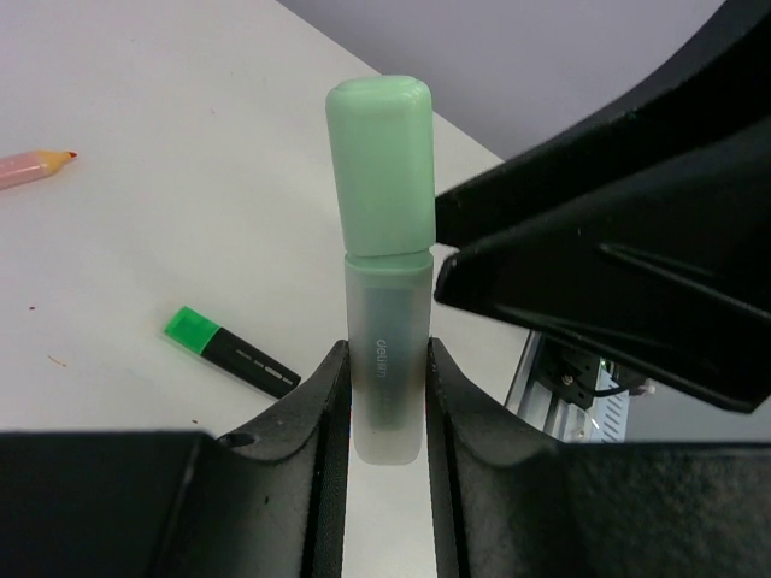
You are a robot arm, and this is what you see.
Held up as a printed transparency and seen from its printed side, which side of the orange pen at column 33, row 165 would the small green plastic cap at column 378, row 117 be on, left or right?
right
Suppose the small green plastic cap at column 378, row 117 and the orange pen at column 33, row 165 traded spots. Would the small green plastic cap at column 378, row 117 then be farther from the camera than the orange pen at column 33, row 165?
yes
